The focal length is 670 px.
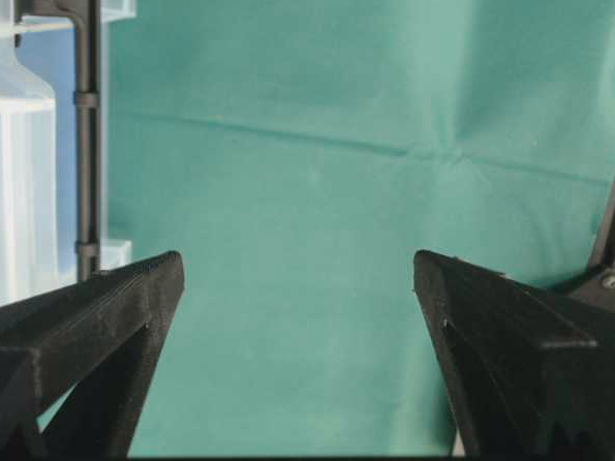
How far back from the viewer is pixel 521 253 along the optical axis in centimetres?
36.9

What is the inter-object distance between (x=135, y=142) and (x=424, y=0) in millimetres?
165

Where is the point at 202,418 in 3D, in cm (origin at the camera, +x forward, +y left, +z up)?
(40.8, 6.4, -11.4)

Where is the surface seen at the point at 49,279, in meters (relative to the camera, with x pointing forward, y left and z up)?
(0.222, 0.086, -0.016)

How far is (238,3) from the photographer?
1.104 ft

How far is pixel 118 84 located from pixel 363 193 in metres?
0.141

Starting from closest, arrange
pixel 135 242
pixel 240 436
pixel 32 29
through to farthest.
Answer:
pixel 32 29 → pixel 135 242 → pixel 240 436

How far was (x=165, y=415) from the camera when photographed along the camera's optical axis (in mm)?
407

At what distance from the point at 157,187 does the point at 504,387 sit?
0.906ft

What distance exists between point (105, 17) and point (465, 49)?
17.6 cm

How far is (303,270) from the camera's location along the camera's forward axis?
0.378 m

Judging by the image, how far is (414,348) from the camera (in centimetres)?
38.9

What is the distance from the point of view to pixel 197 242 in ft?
1.229

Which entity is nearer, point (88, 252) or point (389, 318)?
point (88, 252)

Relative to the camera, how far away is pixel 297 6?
0.336 m

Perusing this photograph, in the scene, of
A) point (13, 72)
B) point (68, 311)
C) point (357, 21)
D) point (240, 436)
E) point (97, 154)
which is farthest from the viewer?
point (240, 436)

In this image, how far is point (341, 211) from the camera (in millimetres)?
367

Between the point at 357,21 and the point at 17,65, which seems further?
the point at 357,21

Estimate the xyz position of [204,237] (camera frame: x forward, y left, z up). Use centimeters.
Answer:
(37.3, 5.8, -0.4)

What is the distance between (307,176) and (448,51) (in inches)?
3.78

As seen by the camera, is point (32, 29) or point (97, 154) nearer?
point (32, 29)

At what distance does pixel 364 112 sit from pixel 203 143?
0.087 metres

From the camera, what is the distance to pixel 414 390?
1.302 ft
